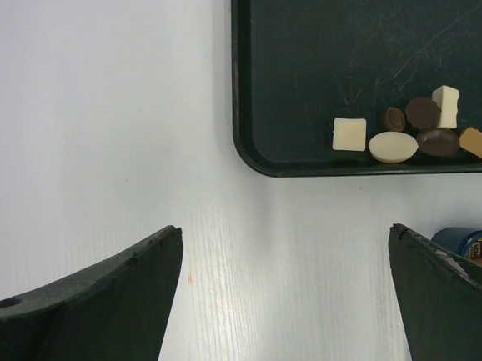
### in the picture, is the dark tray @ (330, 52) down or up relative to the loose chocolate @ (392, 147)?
Up

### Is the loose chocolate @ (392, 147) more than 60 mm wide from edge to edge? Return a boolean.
False

